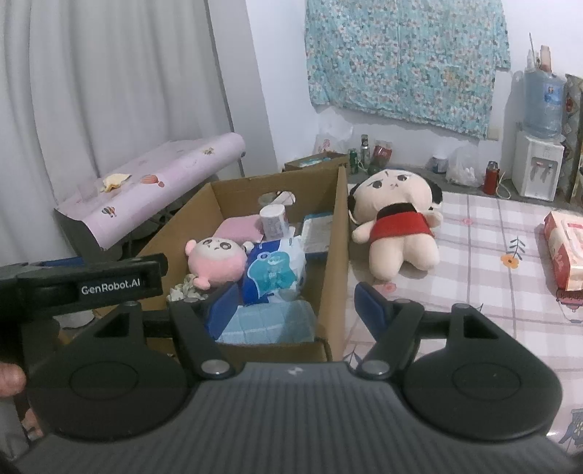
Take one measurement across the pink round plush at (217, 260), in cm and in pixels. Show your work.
Real size ~ 9.7 cm
Edges: (188, 267), (246, 254)
Size in pixels = sqrt((246 - 188)**2 + (267 - 254)**2) = 59 px
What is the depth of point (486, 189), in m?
1.256
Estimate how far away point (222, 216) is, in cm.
58.6
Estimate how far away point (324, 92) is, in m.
1.705
